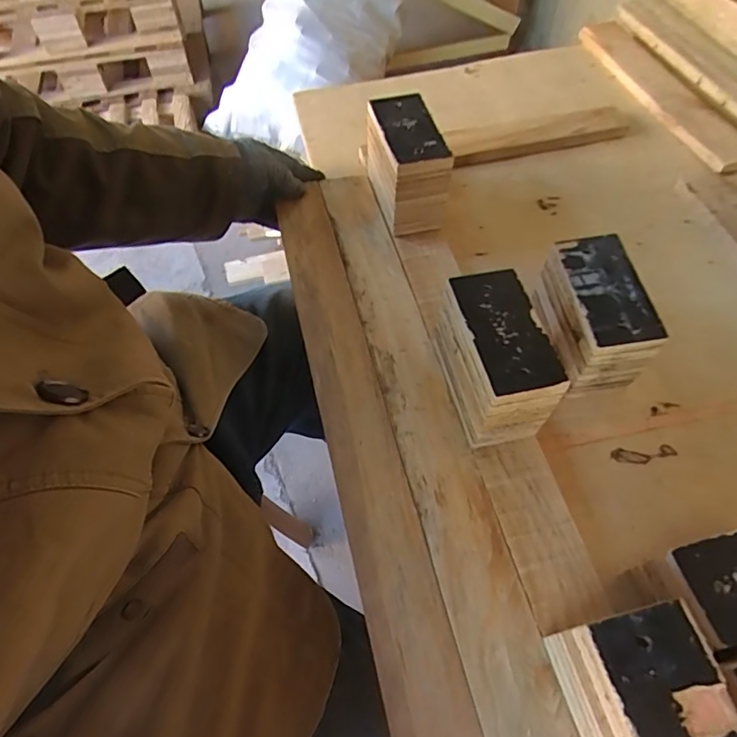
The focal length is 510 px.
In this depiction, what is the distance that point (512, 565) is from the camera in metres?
0.385

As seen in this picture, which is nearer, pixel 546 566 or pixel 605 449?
pixel 546 566

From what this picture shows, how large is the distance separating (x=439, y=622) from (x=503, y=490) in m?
0.115

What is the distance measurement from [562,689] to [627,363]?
0.256 m

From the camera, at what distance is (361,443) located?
17.41 inches

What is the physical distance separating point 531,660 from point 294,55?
4.958ft

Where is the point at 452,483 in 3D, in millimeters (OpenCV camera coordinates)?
(70, 96, 417)

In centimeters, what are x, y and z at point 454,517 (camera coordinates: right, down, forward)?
(6.9, 12.0, 40.3)

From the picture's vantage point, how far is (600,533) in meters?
0.414

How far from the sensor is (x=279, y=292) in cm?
66.5

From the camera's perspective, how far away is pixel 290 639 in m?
0.418

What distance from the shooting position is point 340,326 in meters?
0.514

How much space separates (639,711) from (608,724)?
3.3 centimetres

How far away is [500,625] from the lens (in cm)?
36.0

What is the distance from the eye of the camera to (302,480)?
108.0 cm

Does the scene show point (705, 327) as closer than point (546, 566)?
No

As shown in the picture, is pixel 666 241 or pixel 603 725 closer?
pixel 603 725

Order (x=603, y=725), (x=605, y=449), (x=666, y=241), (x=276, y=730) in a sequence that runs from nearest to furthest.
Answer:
(x=603, y=725) < (x=276, y=730) < (x=605, y=449) < (x=666, y=241)

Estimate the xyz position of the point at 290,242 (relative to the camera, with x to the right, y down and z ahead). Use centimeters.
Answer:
(-8.6, -13.9, 57.1)

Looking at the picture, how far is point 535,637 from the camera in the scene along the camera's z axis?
1.164 ft

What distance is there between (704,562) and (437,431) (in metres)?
0.209

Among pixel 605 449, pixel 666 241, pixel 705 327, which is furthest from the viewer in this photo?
pixel 666 241

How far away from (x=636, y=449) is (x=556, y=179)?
1.209 feet
